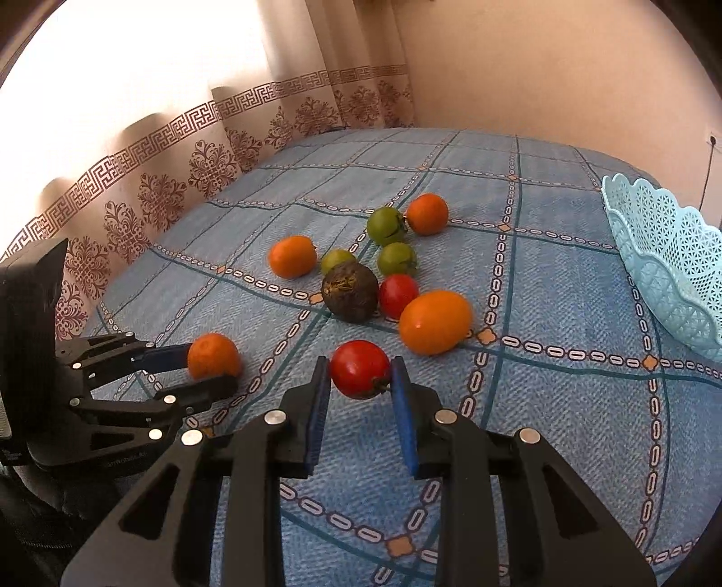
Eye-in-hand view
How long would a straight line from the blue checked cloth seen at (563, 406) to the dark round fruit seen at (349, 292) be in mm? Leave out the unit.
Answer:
148
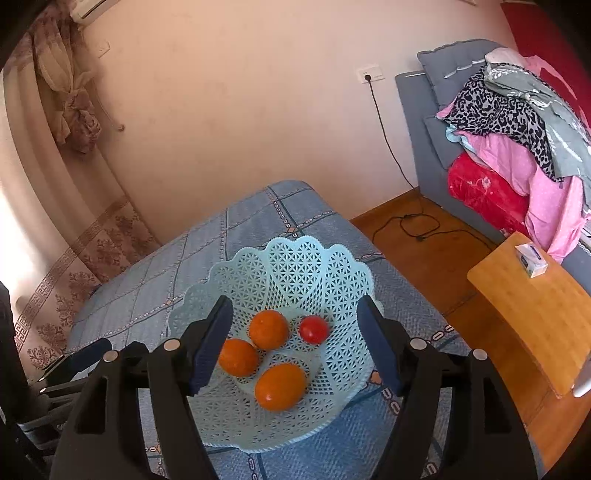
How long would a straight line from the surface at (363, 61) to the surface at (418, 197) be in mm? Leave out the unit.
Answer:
1007
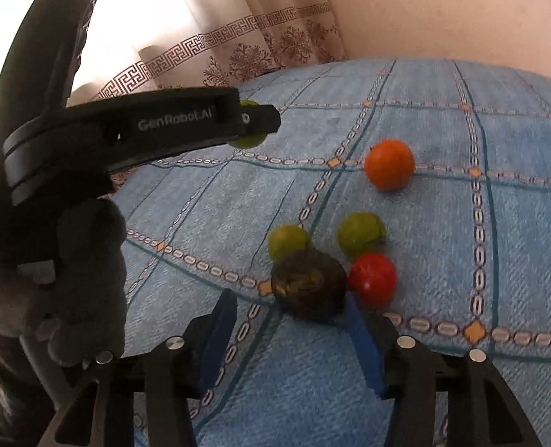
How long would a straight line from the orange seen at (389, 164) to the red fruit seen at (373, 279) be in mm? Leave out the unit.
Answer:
85
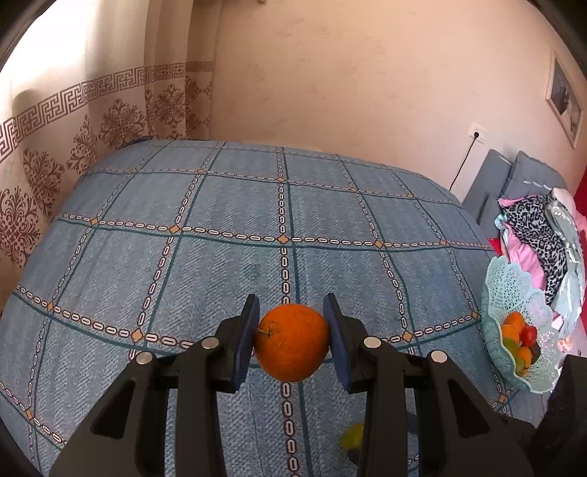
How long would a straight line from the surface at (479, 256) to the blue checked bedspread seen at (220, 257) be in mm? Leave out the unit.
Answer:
420
